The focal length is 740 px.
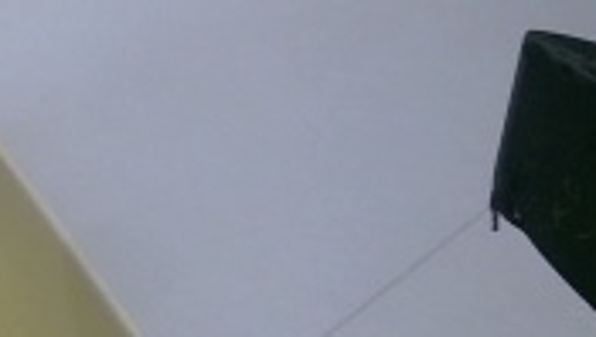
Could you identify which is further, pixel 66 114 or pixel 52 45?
pixel 52 45

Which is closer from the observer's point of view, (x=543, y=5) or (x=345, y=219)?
(x=345, y=219)

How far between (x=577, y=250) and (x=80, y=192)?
0.795ft

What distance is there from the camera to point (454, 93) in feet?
1.358

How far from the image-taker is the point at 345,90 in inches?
15.39

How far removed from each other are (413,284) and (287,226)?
0.057 meters

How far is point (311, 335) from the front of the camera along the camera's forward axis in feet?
0.971

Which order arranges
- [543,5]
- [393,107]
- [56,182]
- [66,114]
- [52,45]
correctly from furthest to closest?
[543,5], [393,107], [52,45], [66,114], [56,182]

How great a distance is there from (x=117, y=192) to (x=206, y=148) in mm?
50

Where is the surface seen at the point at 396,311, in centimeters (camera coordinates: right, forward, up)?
(3.8, 31.6, -5.8)

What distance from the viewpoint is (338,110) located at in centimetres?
38.1

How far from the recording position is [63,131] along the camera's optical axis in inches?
12.69

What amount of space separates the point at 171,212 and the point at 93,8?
13.7cm

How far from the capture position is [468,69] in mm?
430

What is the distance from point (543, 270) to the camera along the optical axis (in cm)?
35.4

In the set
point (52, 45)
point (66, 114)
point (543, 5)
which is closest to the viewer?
point (66, 114)

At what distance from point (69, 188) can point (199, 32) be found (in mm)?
127

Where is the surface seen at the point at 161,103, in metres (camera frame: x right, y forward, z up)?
(-0.066, 0.349, 0.031)

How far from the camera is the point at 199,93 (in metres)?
0.360

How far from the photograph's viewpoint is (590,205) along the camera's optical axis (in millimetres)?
93

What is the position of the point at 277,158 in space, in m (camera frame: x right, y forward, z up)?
(-0.011, 0.348, 0.005)

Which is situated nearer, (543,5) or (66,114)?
(66,114)

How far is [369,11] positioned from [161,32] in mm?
128
